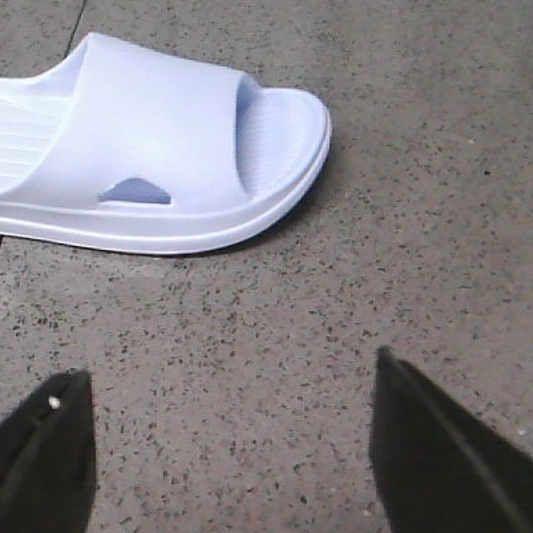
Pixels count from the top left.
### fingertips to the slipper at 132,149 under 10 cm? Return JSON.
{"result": false}

